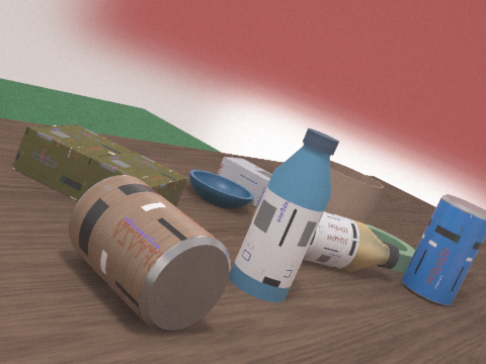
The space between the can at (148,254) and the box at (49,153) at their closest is 3.1 inches.
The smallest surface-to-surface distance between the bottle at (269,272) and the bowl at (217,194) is 7.2 inches.
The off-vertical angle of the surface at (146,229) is 44 deg.
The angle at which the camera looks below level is 11 deg.
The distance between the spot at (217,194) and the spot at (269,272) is 9.5 inches.
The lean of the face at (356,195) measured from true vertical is 0 deg.
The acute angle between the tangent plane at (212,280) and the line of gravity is 0 deg.
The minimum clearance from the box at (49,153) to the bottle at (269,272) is 3.8 inches.
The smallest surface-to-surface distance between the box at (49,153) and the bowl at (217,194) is 3.7 inches.
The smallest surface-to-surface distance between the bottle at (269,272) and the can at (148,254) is 3.6 inches.
